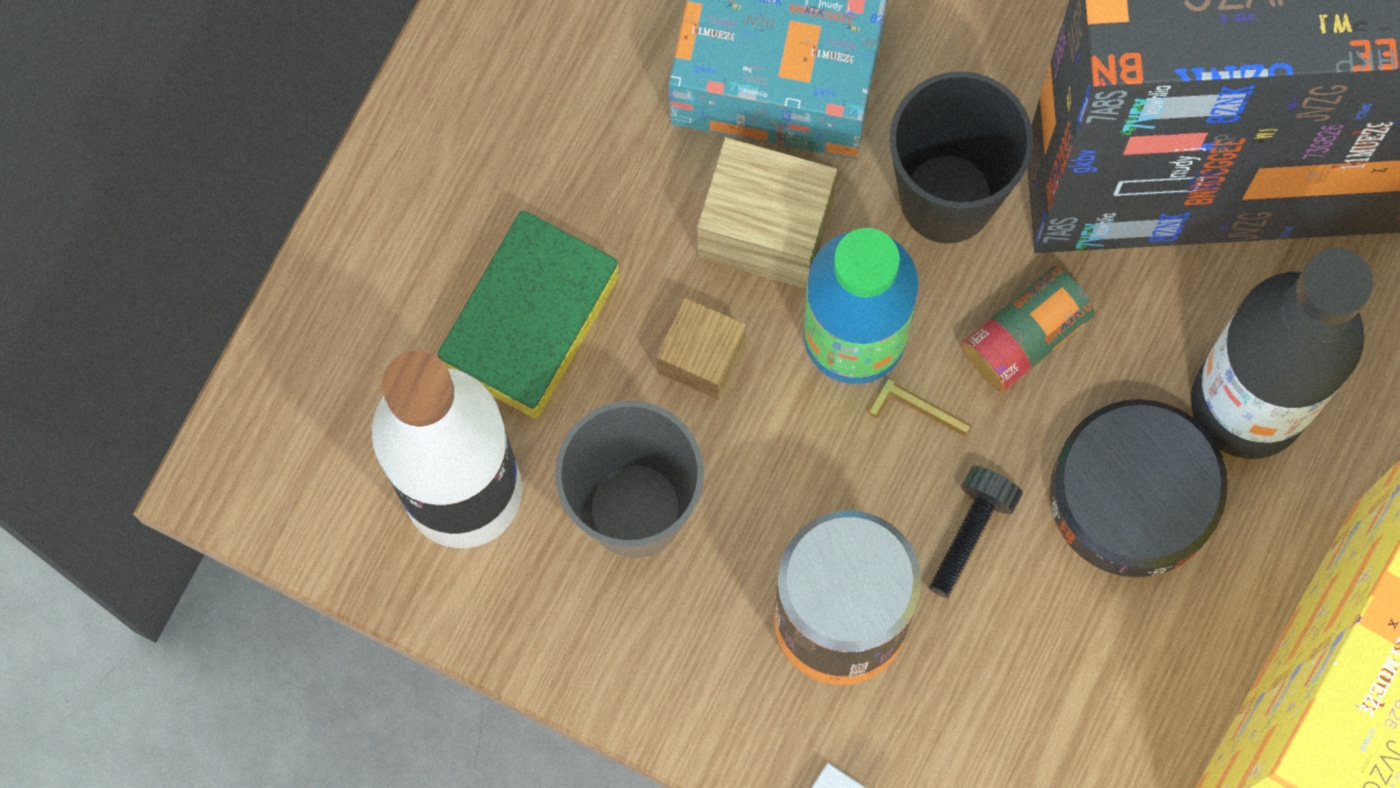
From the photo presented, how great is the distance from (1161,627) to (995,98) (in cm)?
27.5

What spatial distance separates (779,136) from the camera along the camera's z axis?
156.2cm

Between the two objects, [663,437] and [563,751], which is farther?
[563,751]

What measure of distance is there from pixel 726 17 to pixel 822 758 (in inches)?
14.61

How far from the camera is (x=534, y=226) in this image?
1.539 metres

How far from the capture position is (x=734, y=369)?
1.550m

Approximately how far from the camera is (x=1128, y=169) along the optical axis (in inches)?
56.19

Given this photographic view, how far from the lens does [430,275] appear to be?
156.3cm

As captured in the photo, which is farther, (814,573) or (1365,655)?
(814,573)

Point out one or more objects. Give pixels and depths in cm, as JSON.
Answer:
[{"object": "block", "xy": [766, 212], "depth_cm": 150.9}, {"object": "hex key", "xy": [917, 405], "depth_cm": 153.9}]

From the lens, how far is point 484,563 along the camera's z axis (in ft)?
5.016

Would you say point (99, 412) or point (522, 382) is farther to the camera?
point (99, 412)

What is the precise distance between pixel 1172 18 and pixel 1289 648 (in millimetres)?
314

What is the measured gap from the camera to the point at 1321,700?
1209 millimetres

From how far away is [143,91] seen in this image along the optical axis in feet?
5.923

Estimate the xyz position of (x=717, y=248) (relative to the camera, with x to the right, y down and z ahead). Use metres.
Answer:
(0.009, -0.073, 1.535)

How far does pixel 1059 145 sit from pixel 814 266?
129 millimetres

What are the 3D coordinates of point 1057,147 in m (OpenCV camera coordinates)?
(0.169, -0.116, 1.442)
